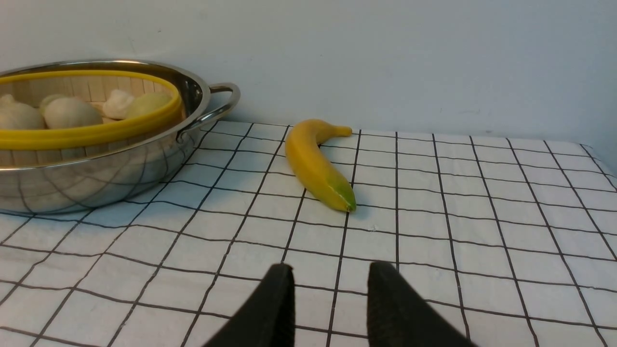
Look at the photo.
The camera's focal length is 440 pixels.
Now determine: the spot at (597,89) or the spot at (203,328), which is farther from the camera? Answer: spot at (597,89)
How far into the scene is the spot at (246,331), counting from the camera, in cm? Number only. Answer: 8.1
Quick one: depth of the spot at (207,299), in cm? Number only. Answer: 32.6
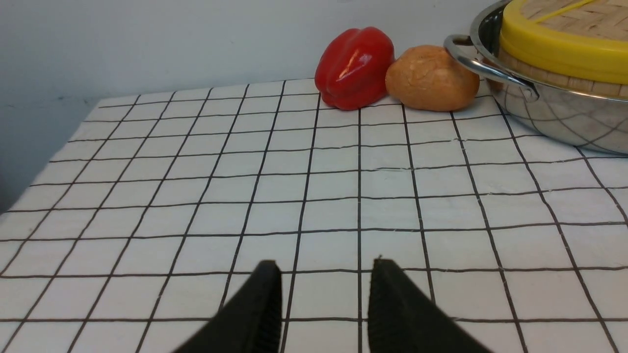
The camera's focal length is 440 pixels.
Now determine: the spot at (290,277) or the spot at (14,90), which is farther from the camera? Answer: spot at (14,90)
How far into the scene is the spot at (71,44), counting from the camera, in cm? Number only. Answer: 49.4
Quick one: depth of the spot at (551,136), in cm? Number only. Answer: 37.7
